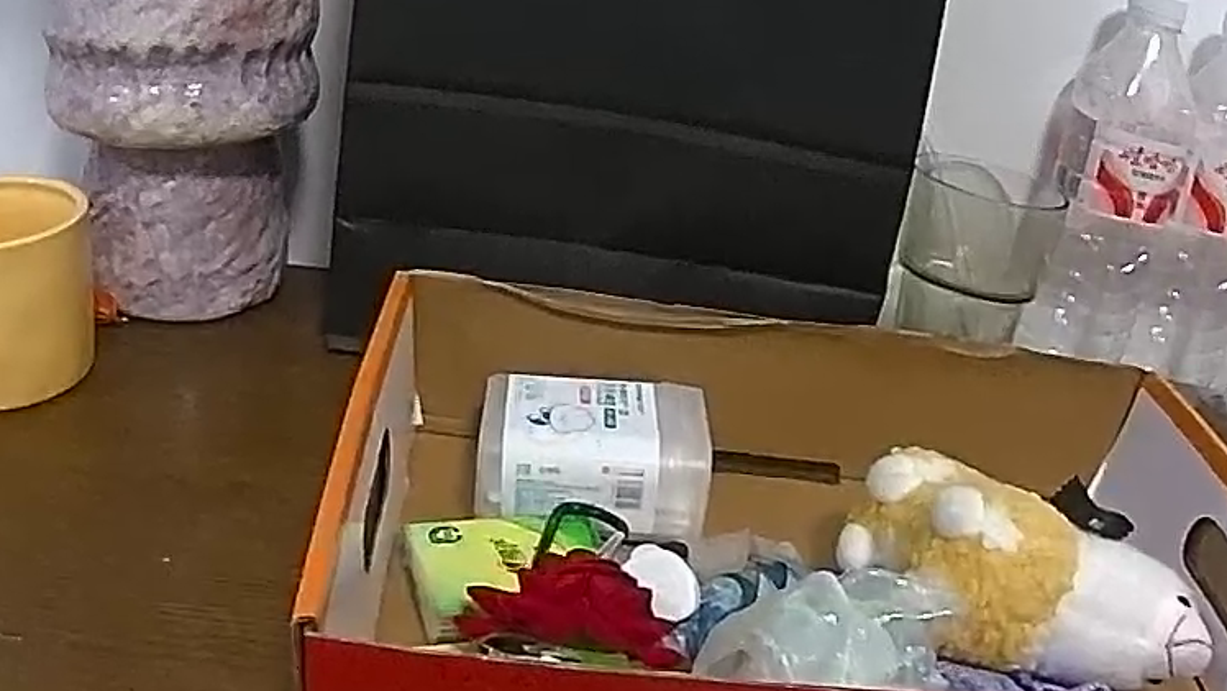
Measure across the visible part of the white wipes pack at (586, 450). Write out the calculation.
True span ≈ 8.3 cm
Opposite edges: (480, 433), (711, 470)
Span in pixels = sqrt((711 - 480)^2 + (470 - 433)^2) = 234 px
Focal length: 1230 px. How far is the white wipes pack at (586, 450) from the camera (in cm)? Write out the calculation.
Distance from the camera = focal length * true span / span in pixels = 1230 * 8.3 / 234 = 43.6 cm
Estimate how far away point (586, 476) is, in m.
0.43
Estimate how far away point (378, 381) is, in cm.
39.7
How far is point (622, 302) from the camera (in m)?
0.48
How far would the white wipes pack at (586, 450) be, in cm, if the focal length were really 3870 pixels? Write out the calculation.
Distance from the camera = focal length * true span / span in pixels = 3870 * 8.3 / 234 = 137.3 cm
